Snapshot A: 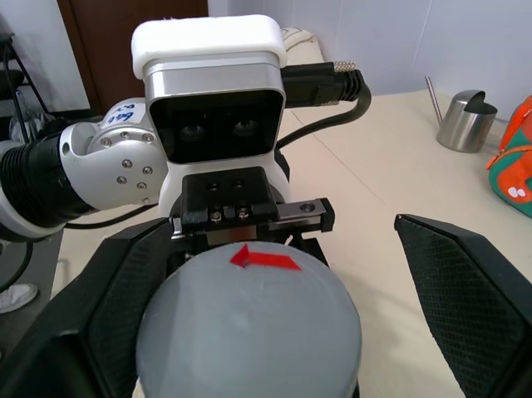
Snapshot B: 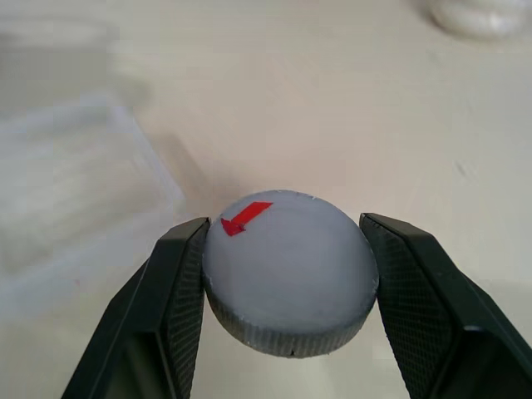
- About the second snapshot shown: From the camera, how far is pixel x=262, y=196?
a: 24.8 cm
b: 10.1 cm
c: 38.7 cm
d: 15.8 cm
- b
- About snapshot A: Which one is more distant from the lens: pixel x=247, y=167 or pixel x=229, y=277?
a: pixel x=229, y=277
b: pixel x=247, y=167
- b
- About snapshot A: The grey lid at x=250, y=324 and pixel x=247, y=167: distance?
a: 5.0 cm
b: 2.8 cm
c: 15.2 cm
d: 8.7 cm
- d
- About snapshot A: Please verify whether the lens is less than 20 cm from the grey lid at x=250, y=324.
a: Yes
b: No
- a
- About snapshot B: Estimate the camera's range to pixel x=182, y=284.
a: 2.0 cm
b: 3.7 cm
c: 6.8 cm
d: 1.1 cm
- c
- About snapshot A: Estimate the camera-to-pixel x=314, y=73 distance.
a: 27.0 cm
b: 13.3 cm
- b
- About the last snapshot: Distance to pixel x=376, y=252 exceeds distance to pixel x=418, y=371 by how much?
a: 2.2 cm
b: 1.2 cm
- a
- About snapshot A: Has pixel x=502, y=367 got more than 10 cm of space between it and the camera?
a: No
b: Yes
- a
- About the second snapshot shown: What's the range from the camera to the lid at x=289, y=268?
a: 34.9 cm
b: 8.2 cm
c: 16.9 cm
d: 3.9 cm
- b
